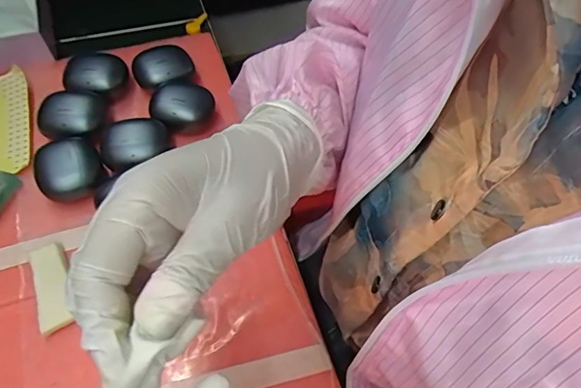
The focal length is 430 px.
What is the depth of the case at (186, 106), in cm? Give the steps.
Edges: (149, 106), (215, 106)
Actual size ≈ 6.2 cm
Apparent size = 215 - 149 = 66 px
Depth = focal length * actual size / apparent size = 430 * 6.2 / 66 = 40.4 cm
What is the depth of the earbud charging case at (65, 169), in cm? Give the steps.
Edges: (33, 171), (106, 172)
Actual size ≈ 6.1 cm
Apparent size = sqrt((106 - 33)^2 + (172 - 171)^2) = 73 px
Depth = focal length * actual size / apparent size = 430 * 6.1 / 73 = 35.9 cm
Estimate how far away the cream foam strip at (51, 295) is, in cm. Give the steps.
Edges: (46, 245), (58, 330)
Actual size ≈ 6.3 cm
Apparent size = sqrt((58 - 46)^2 + (330 - 245)^2) = 86 px
Depth = focal length * actual size / apparent size = 430 * 6.3 / 86 = 31.5 cm
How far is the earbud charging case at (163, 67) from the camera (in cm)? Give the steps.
Edges: (133, 75), (190, 56)
Actual size ≈ 5.9 cm
Apparent size = sqrt((190 - 133)^2 + (75 - 56)^2) = 60 px
Depth = focal length * actual size / apparent size = 430 * 5.9 / 60 = 42.3 cm
